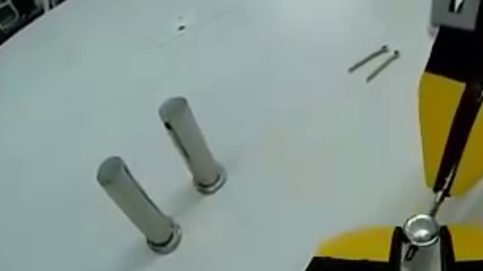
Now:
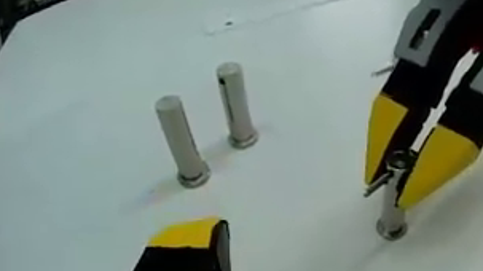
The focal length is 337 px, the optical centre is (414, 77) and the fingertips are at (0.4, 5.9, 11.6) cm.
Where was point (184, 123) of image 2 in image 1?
[132, 183]
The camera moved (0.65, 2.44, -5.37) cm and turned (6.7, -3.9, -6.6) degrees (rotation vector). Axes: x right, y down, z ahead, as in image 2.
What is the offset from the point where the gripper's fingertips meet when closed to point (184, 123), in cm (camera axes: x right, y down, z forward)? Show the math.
Match in image 1: (132, 183)
Lens distortion: too large to triangulate
Depth by eye ~ 17.9 cm
Right of the camera ~ -14.8 cm
Down from the camera ~ 3.0 cm
From the fingertips = (right, down, depth) - fingertips = (-14.8, 3.0, 17.9) - (0.4, 5.9, 11.6) = (-15.2, -2.9, 6.3) cm
Between the fingers? no
